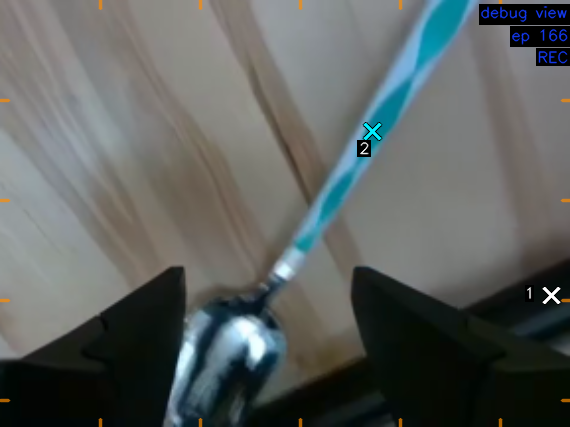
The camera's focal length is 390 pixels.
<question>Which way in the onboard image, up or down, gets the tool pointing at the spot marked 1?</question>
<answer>Looks like down.</answer>
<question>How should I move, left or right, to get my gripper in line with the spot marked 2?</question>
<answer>Right, I think.</answer>
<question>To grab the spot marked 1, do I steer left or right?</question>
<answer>Confirmed: right.</answer>
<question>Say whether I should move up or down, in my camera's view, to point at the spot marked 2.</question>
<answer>Should be up.</answer>
